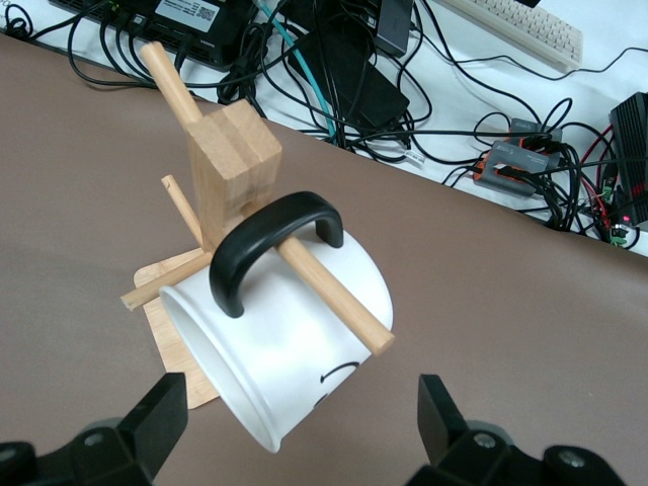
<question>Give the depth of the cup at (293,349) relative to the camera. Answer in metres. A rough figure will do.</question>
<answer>From the viewpoint of this photo, the cup at (293,349) is 0.16 m away.</answer>
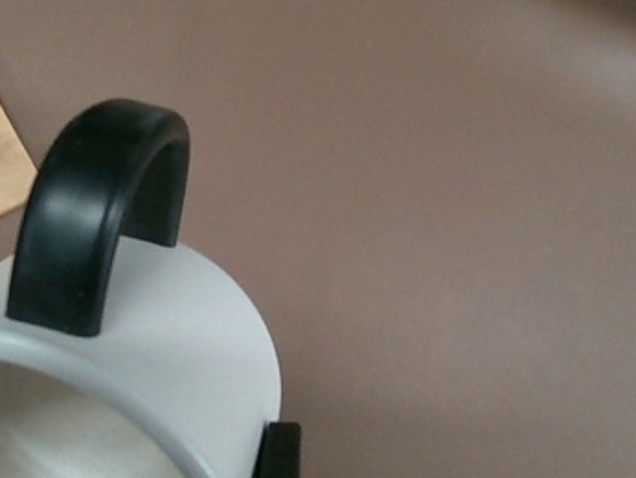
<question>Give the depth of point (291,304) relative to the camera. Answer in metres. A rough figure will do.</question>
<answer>From the viewpoint of this photo, point (291,304) is 0.50 m away.</answer>
